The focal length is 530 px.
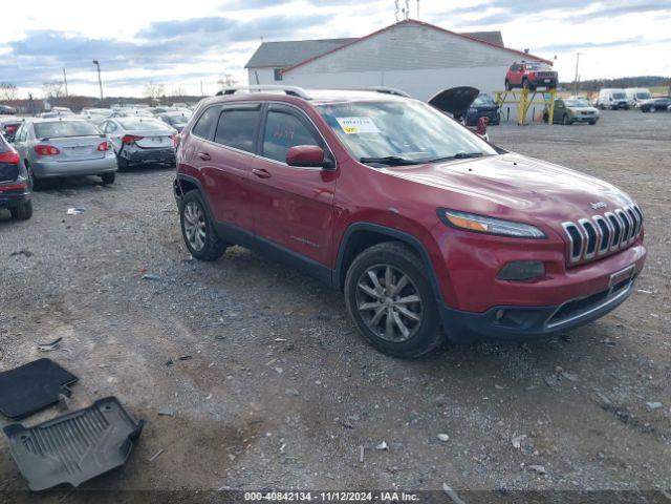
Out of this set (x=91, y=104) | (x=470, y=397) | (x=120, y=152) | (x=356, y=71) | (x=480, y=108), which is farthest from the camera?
(x=91, y=104)

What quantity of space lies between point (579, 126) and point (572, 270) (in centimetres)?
2963

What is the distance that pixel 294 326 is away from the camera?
178 inches

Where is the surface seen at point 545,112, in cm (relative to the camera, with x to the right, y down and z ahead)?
(1304, -862, 3312)

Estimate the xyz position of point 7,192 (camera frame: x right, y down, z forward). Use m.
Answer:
(-4.86, -0.88, 7.92)

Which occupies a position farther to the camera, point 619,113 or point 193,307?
point 619,113

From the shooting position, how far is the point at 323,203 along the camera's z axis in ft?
13.5

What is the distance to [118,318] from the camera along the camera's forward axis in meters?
4.77

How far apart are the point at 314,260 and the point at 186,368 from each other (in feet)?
4.21

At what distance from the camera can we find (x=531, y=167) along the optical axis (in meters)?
4.22

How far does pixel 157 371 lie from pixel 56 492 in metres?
1.19

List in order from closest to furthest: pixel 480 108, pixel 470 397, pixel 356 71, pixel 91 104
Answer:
1. pixel 470 397
2. pixel 480 108
3. pixel 356 71
4. pixel 91 104

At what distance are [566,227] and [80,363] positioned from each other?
3.52 meters

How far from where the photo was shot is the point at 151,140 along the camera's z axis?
1348cm

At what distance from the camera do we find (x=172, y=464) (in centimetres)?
293

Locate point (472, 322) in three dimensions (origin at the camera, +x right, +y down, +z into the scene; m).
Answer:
(0.84, 0.43, 3.28)

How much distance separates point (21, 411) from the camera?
3.40 meters

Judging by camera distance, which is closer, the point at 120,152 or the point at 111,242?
the point at 111,242

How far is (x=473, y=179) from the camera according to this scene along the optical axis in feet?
12.2

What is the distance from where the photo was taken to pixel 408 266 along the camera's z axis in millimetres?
3543

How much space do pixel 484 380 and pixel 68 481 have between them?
257 cm

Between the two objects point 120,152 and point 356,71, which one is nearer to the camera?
point 120,152

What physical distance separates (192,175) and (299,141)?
188 cm
